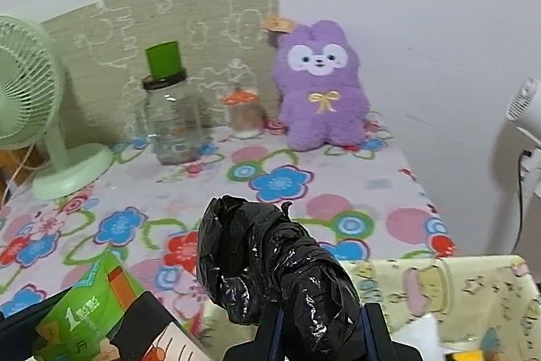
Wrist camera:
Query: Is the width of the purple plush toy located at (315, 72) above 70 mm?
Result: Yes
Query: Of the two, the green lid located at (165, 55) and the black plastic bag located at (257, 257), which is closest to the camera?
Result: The black plastic bag
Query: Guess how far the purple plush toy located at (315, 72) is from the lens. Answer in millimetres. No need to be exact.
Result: 538 mm
